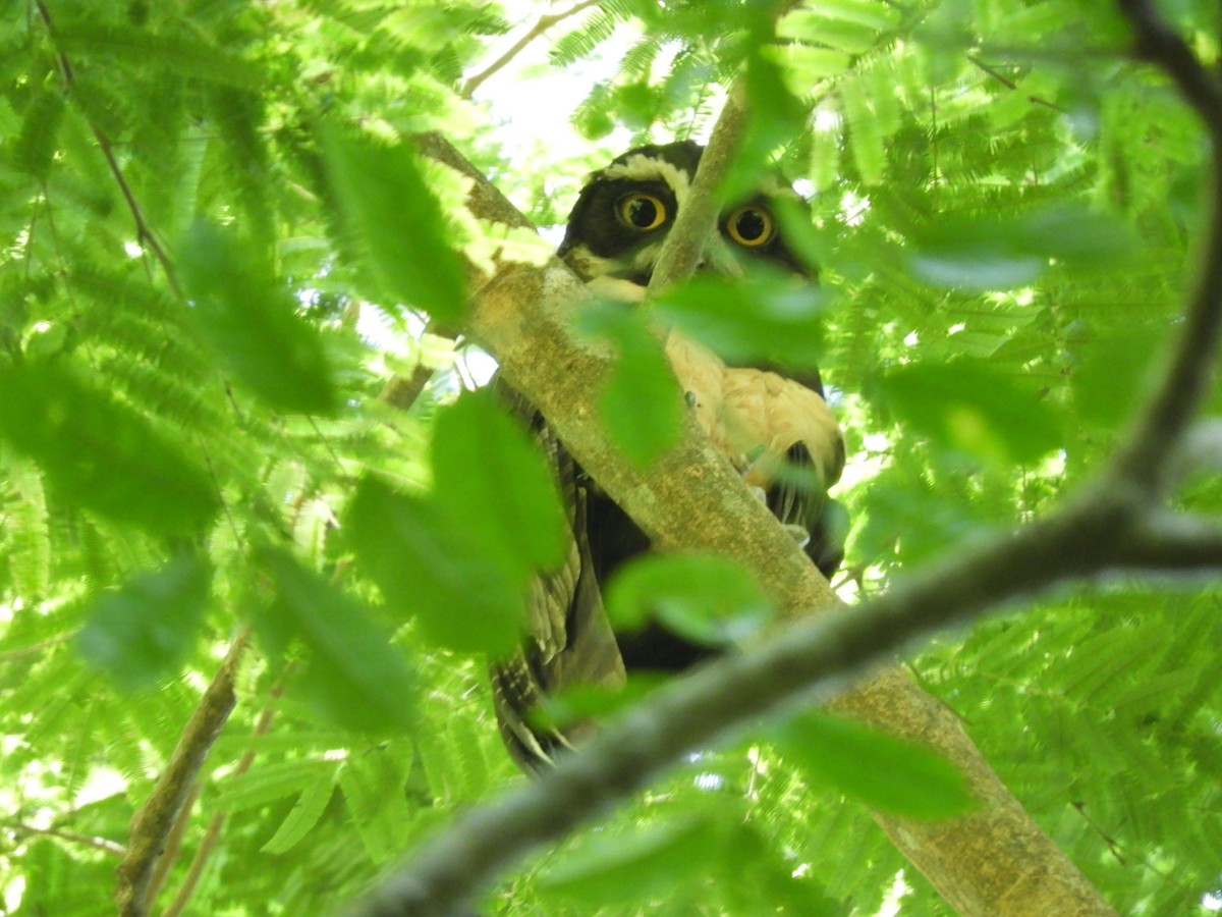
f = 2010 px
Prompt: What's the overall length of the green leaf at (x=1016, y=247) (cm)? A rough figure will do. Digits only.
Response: 7

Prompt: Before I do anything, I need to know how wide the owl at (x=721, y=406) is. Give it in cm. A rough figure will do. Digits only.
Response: 21

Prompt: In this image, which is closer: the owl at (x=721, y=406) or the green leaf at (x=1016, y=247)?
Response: green leaf

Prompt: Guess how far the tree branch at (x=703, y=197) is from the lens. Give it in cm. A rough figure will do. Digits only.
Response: 101

